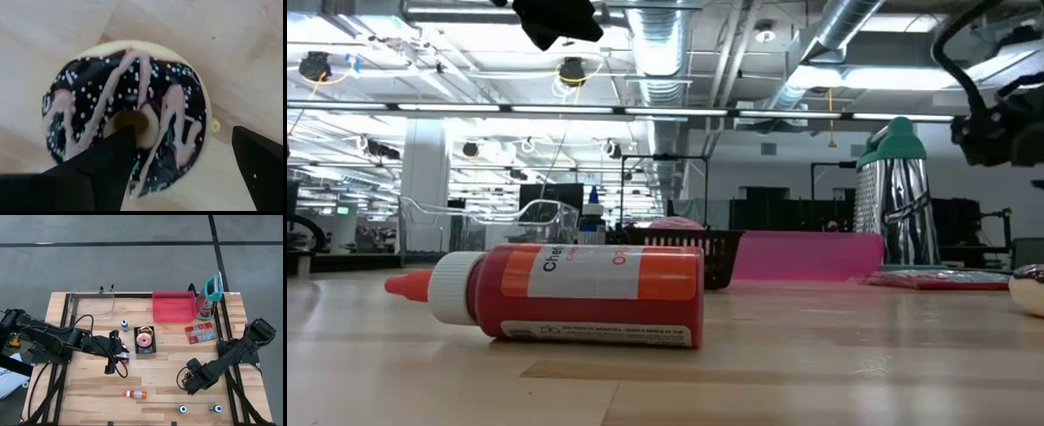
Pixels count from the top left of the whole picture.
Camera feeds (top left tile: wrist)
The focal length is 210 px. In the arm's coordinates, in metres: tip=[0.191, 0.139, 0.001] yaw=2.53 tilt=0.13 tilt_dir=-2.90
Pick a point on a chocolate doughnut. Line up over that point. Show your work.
Chocolate doughnut: at (126, 123)
Spot straight below the gripper: (185, 133)
Error right in the picture ≈ -0.029 m
Error up in the picture ≈ 0.010 m
Picture right, in the arm's axes = (cos(yaw), sin(yaw)) = (cos(2.53), sin(2.53)) = (-0.819, 0.574)
Picture up, in the arm's axes = (-sin(yaw), cos(yaw)) = (-0.574, -0.819)
Move = error right × picture right + error up × picture up = -0.029 × (-0.819, 0.574) + 0.010 × (-0.574, -0.819) = (0.018, -0.025) m
Target = tip + move = (0.191, 0.139) + (0.018, -0.025) = (0.209, 0.114) m
Distance to move = √(0.018² + (-0.025)²) = 0.031 m
Lined up before moving (within 0.02 m)? 0.031 ≥ 0.02, so no
